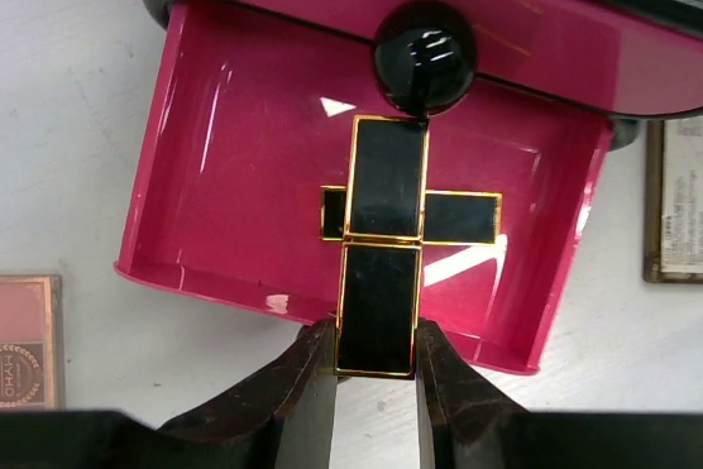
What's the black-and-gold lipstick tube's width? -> 2.2 cm
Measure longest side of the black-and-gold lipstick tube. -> 7.4 cm
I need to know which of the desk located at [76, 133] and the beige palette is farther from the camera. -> the beige palette
